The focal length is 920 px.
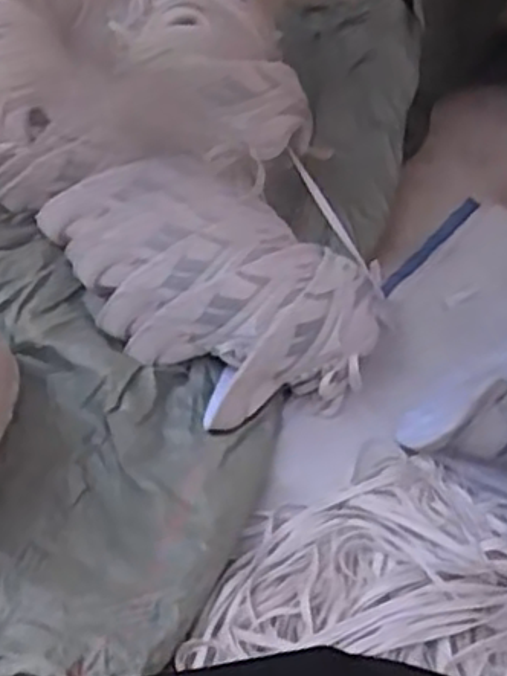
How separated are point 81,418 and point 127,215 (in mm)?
214

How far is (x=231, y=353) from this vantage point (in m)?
0.878

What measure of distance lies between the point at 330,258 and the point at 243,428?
182mm

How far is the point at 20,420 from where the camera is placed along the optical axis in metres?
0.911

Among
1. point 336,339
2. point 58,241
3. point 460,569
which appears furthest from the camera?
point 58,241

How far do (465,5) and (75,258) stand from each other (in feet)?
1.892

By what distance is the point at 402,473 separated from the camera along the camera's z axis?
32.74 inches

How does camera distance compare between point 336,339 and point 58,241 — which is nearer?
point 336,339

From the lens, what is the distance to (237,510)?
80.9 centimetres

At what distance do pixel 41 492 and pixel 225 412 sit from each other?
0.188 metres

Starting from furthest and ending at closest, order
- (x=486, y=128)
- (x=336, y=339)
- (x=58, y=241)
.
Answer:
(x=486, y=128) → (x=58, y=241) → (x=336, y=339)

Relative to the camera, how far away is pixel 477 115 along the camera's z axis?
120.3 cm

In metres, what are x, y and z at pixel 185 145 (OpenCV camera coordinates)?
(-0.070, -0.198, 0.937)

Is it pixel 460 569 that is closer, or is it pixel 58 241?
pixel 460 569

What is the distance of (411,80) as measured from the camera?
111.6 cm

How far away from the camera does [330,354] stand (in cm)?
87.4

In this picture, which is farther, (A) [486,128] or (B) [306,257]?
(A) [486,128]

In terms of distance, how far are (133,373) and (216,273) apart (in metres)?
0.128

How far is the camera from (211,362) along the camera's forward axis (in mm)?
932

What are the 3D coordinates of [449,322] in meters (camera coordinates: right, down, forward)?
(0.185, -0.015, 0.896)

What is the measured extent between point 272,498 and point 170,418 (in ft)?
0.424

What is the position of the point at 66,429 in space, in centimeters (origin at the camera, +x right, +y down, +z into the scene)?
(-18.6, 9.1, 90.5)

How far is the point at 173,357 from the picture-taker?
906 mm
